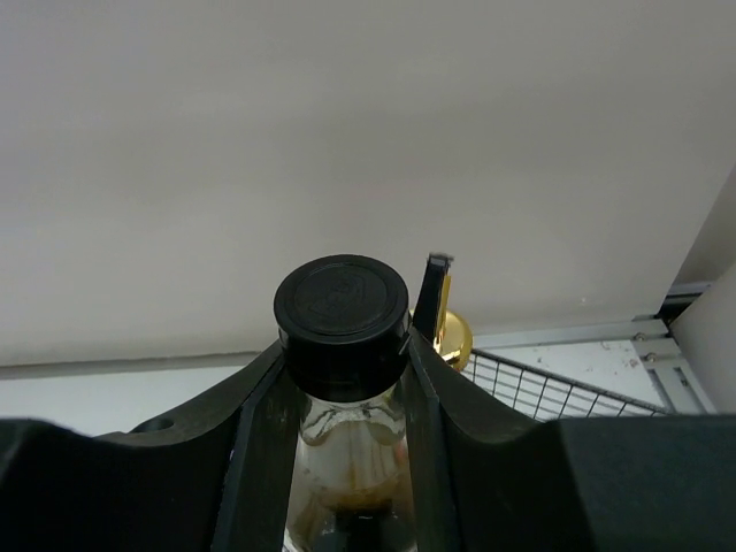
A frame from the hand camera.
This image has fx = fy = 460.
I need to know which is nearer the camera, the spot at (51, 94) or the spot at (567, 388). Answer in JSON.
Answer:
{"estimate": "spot at (51, 94)"}
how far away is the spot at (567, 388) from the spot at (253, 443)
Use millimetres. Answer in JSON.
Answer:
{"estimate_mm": 495}
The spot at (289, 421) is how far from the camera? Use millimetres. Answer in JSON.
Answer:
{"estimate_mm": 115}
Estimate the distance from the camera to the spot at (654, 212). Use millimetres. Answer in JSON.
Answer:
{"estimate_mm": 456}
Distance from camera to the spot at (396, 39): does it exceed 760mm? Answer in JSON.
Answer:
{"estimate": false}
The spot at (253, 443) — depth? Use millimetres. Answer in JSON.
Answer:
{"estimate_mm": 81}
